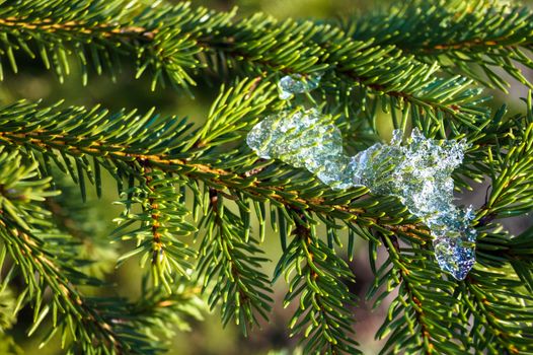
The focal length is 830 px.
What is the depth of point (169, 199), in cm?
34.4
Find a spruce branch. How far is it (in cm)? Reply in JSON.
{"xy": [232, 266], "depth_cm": 35.4}
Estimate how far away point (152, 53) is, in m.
0.419
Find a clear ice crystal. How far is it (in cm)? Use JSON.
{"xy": [381, 173], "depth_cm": 36.1}
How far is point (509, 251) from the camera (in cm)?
34.2
